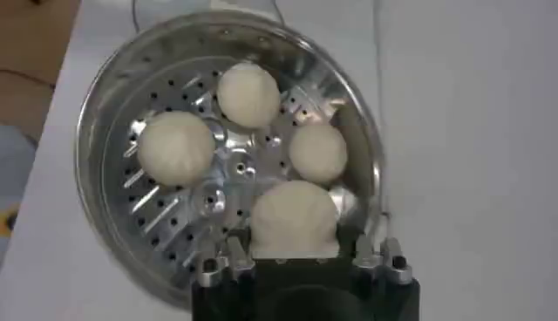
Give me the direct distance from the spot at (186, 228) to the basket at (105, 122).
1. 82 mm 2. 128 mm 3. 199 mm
2
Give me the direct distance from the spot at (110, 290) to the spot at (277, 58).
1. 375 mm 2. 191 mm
1
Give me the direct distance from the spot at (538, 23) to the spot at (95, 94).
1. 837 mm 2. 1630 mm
1
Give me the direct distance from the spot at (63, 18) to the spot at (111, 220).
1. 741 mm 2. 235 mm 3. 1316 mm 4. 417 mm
3
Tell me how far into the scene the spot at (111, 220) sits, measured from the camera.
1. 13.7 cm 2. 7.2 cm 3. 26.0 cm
3
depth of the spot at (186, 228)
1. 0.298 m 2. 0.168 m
1
